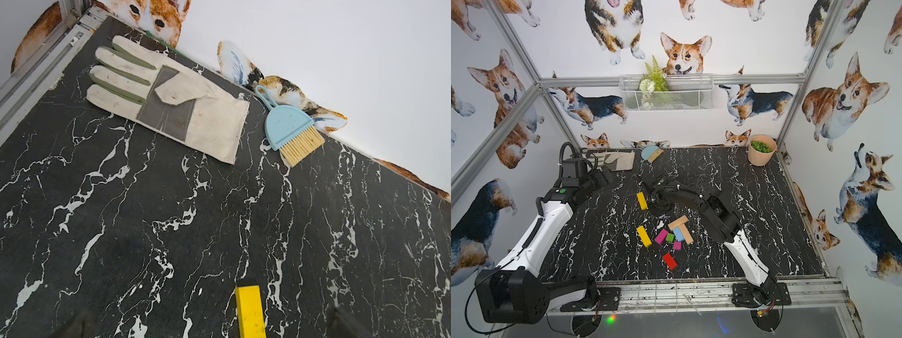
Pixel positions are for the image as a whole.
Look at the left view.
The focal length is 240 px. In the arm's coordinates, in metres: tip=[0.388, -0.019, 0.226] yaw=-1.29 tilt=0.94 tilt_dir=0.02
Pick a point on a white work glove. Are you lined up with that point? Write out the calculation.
White work glove: pixel (173, 100)
Going straight down, the gripper lands at: (150, 308)
Offset right in the image ~ 0.004 m
Offset up in the image ~ 0.282 m
Image right, in the arm's axes = (cos(yaw), sin(yaw)) = (cos(-1.29), sin(-1.29)) = (0.277, -0.961)
Image up, in the arm's axes = (-sin(yaw), cos(yaw)) = (0.961, 0.277)
Move = offset right * image right + offset up * image up = 0.004 * (0.277, -0.961) + 0.282 * (0.961, 0.277) = (0.272, 0.074) m
Target = tip + move = (0.388, -0.019) + (0.272, 0.074) = (0.660, 0.055) m
Length of the move = sqrt(0.272**2 + 0.074**2) = 0.282 m
Lined up (within 0.02 m)? 0.282 >= 0.02, so no
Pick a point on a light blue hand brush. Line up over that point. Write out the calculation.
Light blue hand brush: pixel (289, 124)
Going straight down, the gripper lands at: (150, 308)
Offset right in the image ~ 0.223 m
Offset up in the image ~ 0.289 m
Image right, in the arm's axes = (cos(yaw), sin(yaw)) = (cos(-1.29), sin(-1.29)) = (0.277, -0.961)
Image up, in the arm's axes = (-sin(yaw), cos(yaw)) = (0.961, 0.277)
Move = offset right * image right + offset up * image up = 0.223 * (0.277, -0.961) + 0.289 * (0.961, 0.277) = (0.339, -0.134) m
Target = tip + move = (0.388, -0.019) + (0.339, -0.134) = (0.727, -0.153) m
Length of the move = sqrt(0.339**2 + (-0.134)**2) = 0.365 m
Lined up before the move (within 0.02 m)? 0.365 >= 0.02, so no
